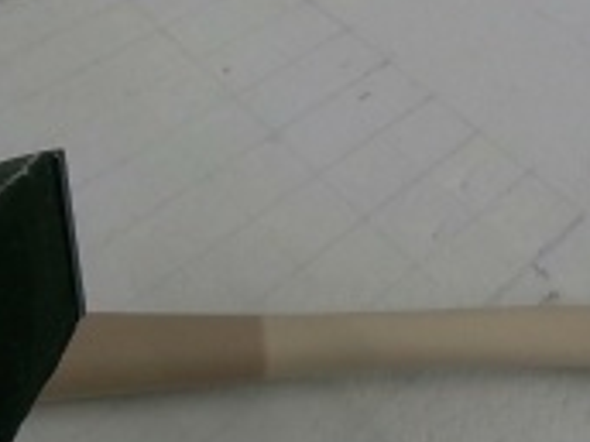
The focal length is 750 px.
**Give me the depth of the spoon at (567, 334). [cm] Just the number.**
17

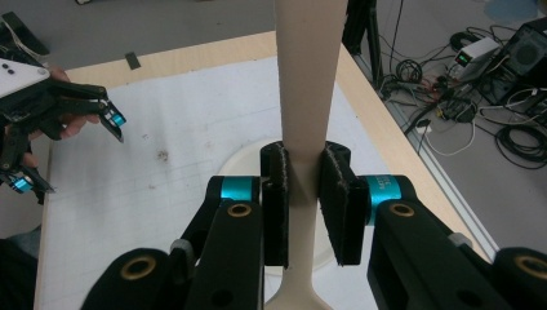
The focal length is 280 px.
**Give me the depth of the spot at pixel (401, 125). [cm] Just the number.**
133

